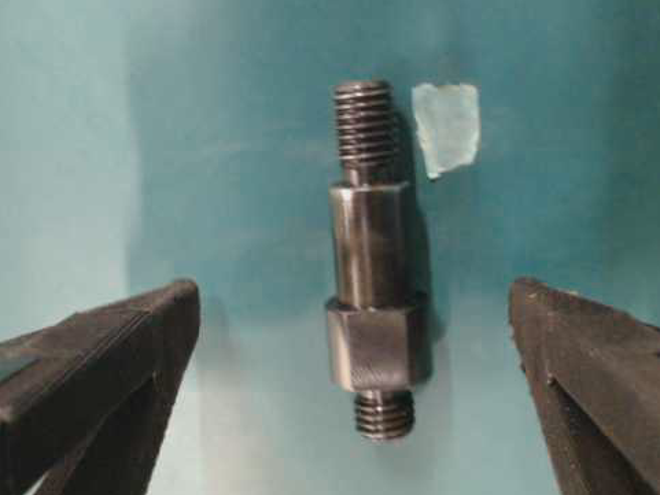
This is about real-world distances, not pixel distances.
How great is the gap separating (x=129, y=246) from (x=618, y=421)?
103 millimetres

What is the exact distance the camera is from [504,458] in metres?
0.177

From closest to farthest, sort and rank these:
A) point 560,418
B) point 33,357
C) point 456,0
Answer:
point 33,357 → point 560,418 → point 456,0

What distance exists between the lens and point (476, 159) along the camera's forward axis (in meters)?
0.164

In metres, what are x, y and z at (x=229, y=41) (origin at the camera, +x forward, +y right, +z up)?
(0.163, -0.018, 0.037)

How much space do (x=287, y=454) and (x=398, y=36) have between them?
0.085 meters

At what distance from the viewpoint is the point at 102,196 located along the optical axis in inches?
6.72

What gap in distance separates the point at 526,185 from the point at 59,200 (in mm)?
88

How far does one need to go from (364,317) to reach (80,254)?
0.188ft

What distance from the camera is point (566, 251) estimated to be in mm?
167

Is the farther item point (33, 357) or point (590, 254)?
point (590, 254)

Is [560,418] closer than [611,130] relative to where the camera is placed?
Yes

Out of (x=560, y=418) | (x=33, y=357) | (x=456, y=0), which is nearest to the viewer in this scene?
(x=33, y=357)

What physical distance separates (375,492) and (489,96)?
82 mm

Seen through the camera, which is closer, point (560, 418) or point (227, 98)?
point (560, 418)

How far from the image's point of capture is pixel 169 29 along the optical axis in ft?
0.534

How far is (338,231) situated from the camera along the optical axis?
159mm

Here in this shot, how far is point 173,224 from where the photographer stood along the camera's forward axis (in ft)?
0.561

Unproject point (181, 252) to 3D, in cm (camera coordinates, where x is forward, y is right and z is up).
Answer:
(17.2, -2.8, -0.1)

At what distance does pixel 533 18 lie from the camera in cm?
15.8

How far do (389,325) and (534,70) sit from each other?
0.173 ft

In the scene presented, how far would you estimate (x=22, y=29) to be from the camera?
0.540ft

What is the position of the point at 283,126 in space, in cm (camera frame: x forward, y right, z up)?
(16.5, -0.9, 2.2)
